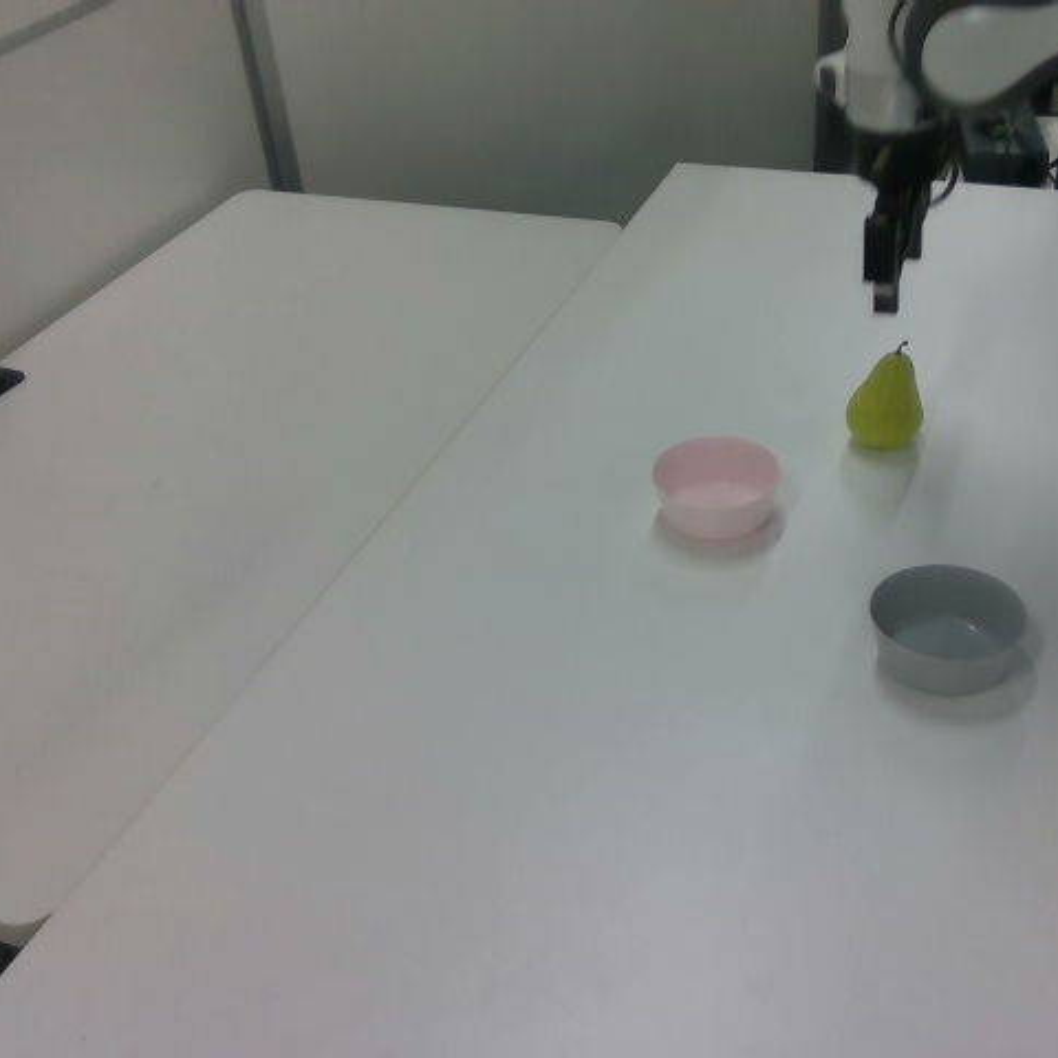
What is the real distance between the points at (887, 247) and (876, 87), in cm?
13.1
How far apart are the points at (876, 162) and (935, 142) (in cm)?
5.0
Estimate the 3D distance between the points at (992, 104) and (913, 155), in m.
0.153
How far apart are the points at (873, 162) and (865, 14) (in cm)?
12.6
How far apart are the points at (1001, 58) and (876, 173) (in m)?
0.208
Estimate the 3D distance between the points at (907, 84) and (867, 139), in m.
0.063
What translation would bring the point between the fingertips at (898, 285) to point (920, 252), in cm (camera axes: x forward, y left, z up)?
1.9, -2.5, 3.4
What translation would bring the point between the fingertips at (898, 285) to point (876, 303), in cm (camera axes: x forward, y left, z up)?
-3.6, 2.8, -2.2
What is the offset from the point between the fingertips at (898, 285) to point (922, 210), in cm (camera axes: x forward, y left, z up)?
-2.8, -1.5, 6.1
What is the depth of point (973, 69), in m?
0.920
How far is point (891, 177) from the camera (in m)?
1.109
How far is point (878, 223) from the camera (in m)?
1.109
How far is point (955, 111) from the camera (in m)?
0.966
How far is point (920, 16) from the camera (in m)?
0.933
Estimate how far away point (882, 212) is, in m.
1.124
